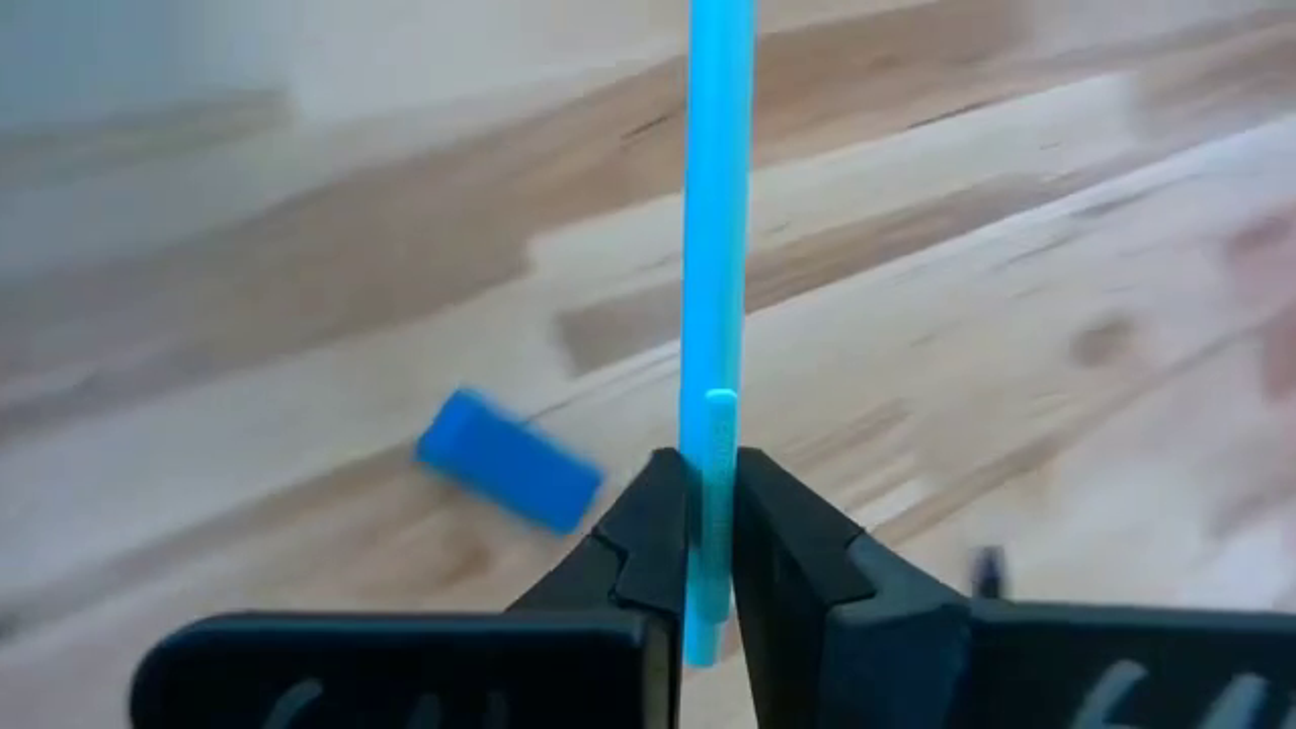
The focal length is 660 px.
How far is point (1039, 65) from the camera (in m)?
0.273
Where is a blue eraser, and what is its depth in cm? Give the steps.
Pixel: (478, 444)
Endpoints: (435, 419), (588, 506)
Size in pixels = √((588 - 435)² + (506 - 419)²) = 176 px
Physical size ≈ 5.1 cm
Distance = focal length × physical size / size in pixels = 660 × 5.1 / 176 = 19.1 cm
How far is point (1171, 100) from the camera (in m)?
0.301
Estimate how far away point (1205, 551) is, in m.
0.306
